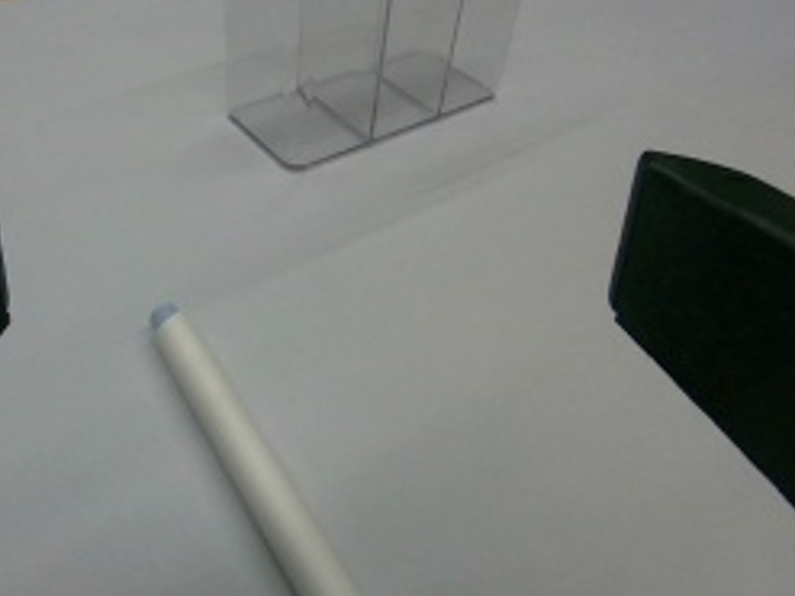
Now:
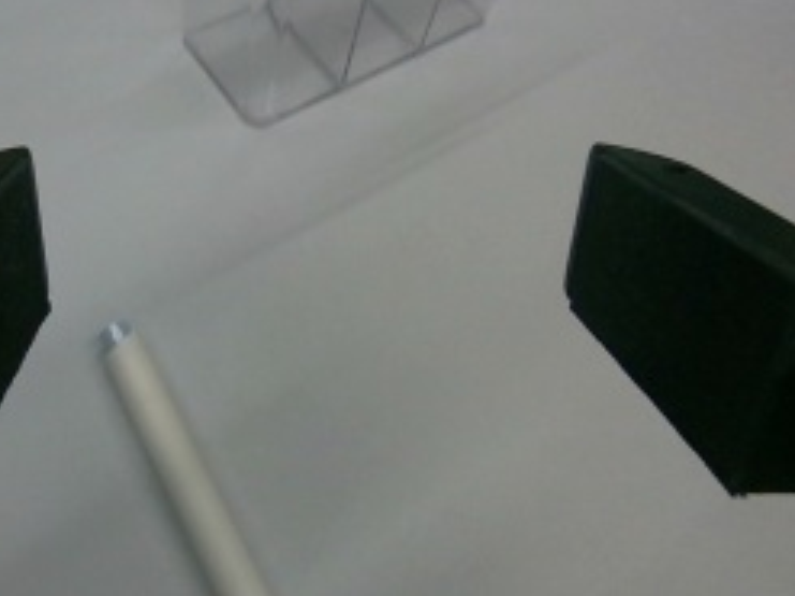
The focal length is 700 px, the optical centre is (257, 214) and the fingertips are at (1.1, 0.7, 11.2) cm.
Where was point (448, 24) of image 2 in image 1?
[462, 98]
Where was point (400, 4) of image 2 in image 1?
[418, 88]
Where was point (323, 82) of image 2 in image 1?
[353, 138]
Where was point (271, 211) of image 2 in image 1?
[311, 233]
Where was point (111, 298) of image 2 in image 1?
[159, 299]
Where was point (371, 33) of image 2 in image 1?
[394, 106]
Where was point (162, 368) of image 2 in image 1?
[209, 345]
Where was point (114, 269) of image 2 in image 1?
[163, 274]
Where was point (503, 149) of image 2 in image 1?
[525, 187]
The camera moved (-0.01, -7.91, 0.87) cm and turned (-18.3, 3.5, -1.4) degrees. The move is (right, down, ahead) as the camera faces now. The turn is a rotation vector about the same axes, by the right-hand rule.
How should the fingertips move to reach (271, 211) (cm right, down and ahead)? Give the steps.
Same point in image 1: (311, 233)
Lens distortion: small
Corrected for the turn = (311, 233) rotated by (18.3, -3.5, 1.4) degrees = (272, 4)
Disparity in y = 4 - 211 = -207 px
Pixels from centre = 4 - 214 = -210 px
Depth = (focal length * move down - pixels from centre * move ahead) / disparity = (700 * (-7.91) - (-210) * 0.87) / (-207) = (-5537 - (-182.7)) / (-207) = -5354.3 / (-207) = 25.9 cm
Right of the camera = (x - centre x) * depth / focal length = (271 - 257) * 25.9 / 700 = 0.5 cm
Down from the camera = (y - centre y) * depth / focal length = (211 - 214) * 25.9 / 700 = -0.1 cm
Offset = (right, down, depth) - fingertips = (0.5, -0.1, 25.9) - (1.1, 0.7, 11.2) = (-0.6, -0.8, 14.7) cm
Between the fingers? no
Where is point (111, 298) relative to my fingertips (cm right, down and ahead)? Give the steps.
Same point in image 1: (159, 299)
Lens distortion: small
Corrected for the turn = (159, 299) rotated by (18.3, -3.5, 1.4) degrees = (114, 70)
Disparity in y = 70 - 298 = -228 px
Pixels from centre = 70 - 214 = -144 px
Depth = (focal length * move down - pixels from centre * move ahead) / disparity = (700 * (-7.91) - (-144) * 0.87) / (-228) = (-5537 - (-125.28)) / (-228) = -5411.72 / (-228) = 23.7 cm
Right of the camera = (x - centre x) * depth / focal length = (111 - 257) * 23.7 / 700 = -4.9 cm
Down from the camera = (y - centre y) * depth / focal length = (298 - 214) * 23.7 / 700 = 2.8 cm
Offset = (right, down, depth) - fingertips = (-4.9, 2.8, 23.7) - (1.1, 0.7, 11.2) = (-6.0, 2.1, 12.5) cm
Between the fingers? no
